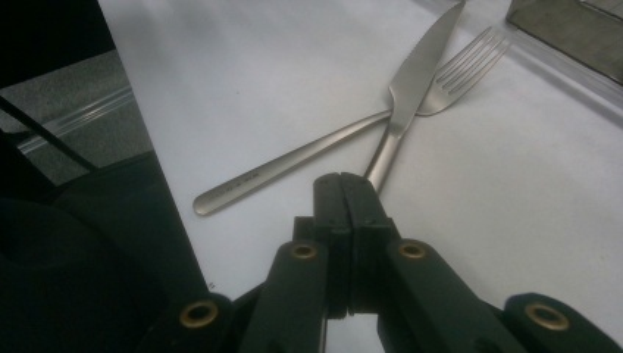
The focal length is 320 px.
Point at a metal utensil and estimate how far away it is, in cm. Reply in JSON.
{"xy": [412, 80], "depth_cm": 19.2}
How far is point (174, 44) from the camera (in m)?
0.246
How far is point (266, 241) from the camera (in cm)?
15.7
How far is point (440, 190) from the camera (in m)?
0.161
